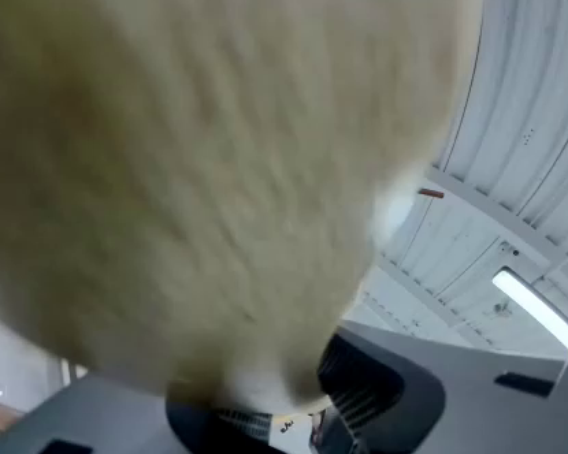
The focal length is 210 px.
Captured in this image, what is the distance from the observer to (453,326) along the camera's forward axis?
7.455 feet

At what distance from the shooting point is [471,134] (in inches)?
42.62

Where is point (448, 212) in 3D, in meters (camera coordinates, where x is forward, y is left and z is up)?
(1.676, -1.609, 0.140)

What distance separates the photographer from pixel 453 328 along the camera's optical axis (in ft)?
7.537

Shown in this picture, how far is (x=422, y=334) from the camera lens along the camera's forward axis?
3032mm

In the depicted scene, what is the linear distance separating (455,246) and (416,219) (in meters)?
0.529

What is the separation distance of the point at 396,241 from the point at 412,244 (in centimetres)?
27.6

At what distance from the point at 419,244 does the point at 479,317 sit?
4.436 ft

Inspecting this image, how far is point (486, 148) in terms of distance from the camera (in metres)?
1.035

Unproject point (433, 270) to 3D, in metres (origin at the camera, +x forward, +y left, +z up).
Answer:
(2.322, -1.972, -0.585)

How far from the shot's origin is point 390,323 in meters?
3.458

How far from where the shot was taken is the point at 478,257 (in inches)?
62.80

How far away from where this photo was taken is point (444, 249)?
197.5 cm

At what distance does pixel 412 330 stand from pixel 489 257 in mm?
2415

